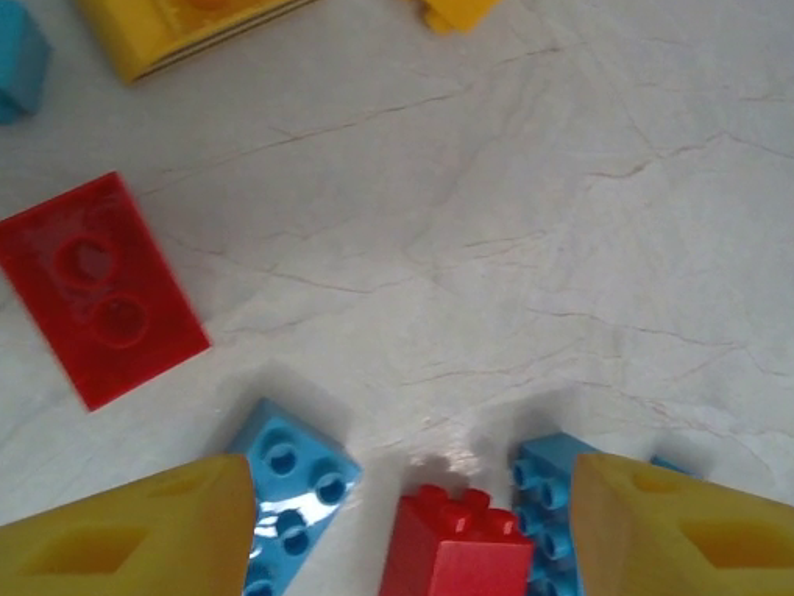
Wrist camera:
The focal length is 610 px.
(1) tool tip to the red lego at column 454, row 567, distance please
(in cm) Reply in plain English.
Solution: Distance from the claw tips to the red lego at column 454, row 567 is estimated at 9.2 centimeters.
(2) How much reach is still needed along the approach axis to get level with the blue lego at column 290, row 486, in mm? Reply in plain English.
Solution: The blue lego at column 290, row 486 lies ahead of the gripper tips, along the gripper axis, by 52 millimeters.
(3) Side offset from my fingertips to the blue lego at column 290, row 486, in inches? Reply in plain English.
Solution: The lateral move that lines the hand up with the blue lego at column 290, row 486 is 1.2 inches left.
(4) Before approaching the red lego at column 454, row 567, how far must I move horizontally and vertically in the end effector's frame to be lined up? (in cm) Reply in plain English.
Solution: The in-plane displacement from the gripper axis to the red lego at column 454, row 567 amounts to 1.3 centimeters right and 7.9 centimeters down.
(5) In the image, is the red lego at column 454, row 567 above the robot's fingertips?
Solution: No.
